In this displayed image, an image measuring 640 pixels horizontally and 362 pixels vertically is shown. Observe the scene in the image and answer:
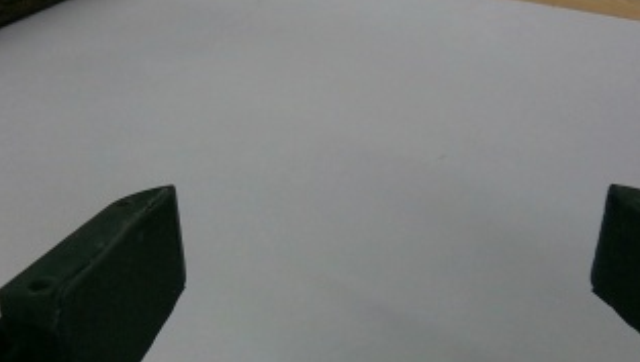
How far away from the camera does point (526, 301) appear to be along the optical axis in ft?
0.607

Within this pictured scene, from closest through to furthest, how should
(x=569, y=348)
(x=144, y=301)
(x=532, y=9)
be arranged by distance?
(x=144, y=301), (x=569, y=348), (x=532, y=9)

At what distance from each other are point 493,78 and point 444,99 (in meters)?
0.042

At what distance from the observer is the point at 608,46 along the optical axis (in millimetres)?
312

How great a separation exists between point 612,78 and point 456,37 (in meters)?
0.114

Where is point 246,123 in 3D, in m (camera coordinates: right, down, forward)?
(-0.047, -0.037, 0.290)

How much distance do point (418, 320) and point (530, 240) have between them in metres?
0.069

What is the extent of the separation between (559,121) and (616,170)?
1.84 inches

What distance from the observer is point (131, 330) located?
0.076 metres

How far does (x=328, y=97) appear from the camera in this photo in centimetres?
30.2

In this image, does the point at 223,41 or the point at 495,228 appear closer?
the point at 495,228

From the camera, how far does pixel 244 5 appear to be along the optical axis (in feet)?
1.373

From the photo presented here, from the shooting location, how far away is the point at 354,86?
0.308m

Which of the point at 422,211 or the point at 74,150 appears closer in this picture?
the point at 422,211

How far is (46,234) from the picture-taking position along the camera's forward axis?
24.1cm

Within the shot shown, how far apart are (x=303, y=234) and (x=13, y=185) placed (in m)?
0.180

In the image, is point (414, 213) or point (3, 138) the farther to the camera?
point (3, 138)

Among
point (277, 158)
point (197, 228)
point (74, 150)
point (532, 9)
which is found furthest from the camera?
point (532, 9)

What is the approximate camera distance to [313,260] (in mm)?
211

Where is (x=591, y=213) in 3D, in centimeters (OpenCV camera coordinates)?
(13.5, 1.6, 21.2)

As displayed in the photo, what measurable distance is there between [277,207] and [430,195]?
0.266 feet

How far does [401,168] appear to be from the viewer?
248 millimetres

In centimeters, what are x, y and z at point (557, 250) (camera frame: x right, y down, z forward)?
(11.1, 3.2, 20.0)
